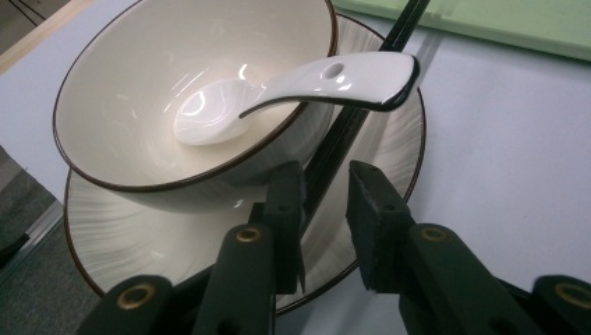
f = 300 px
lens-to-white spoon near [328, 77] distance:
8.5cm
d(the chopsticks near [349, 126], the white spoon near [328, 77]):
4.5cm
the spot at pixel [36, 39] depth value:
34.8cm
Euclidean distance the spot at pixel [27, 17] to the spot at pixel [36, 39]:
110.7cm
